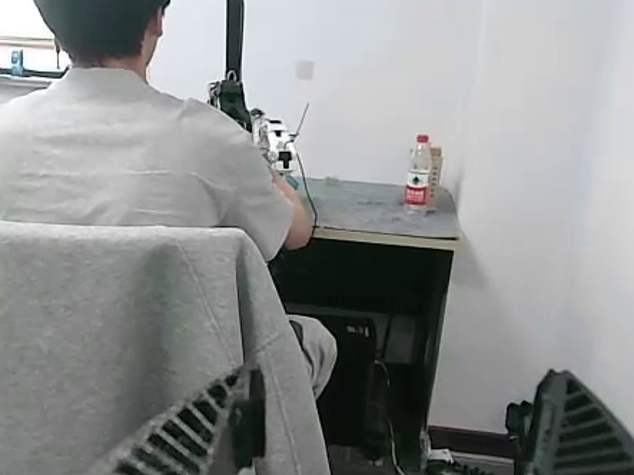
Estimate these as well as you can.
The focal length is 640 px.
The distance from the camera to the chair near 76,358 is 25.4 inches.
The distance from the camera to the surface at 232,170 is 31.9 inches.
The distance from the camera to the surface at 102,298 is 25.0 inches.
The distance from the camera to the surface at 108,349 is 25.4 inches.
The distance from the camera to the surface at 375,132 is 76.7 inches.
The distance from the camera to the surface at 580,69 is 56.7 inches.
The surface at 505,5 appears at a camera distance of 60.3 inches.
